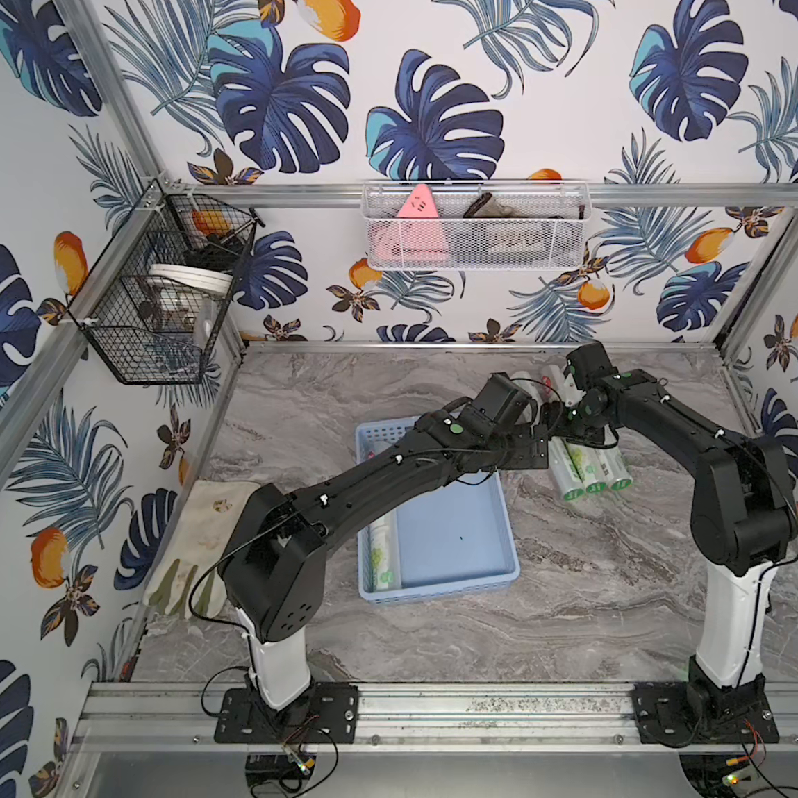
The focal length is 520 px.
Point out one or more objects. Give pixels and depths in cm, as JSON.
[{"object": "white bowl in basket", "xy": [189, 282], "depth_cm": 80.2}, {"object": "aluminium front rail", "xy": [396, 715], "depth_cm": 77.1}, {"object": "brown item in basket", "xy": [485, 207], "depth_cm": 92.3}, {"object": "pink triangular item", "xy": [412, 238], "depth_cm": 88.7}]
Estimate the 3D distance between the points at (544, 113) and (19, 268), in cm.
79.3
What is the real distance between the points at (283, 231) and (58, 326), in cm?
46.4
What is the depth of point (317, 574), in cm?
47.5
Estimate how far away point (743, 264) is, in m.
1.11
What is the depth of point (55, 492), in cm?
71.2
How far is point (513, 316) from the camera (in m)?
1.23
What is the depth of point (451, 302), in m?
1.19
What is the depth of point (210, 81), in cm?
82.3
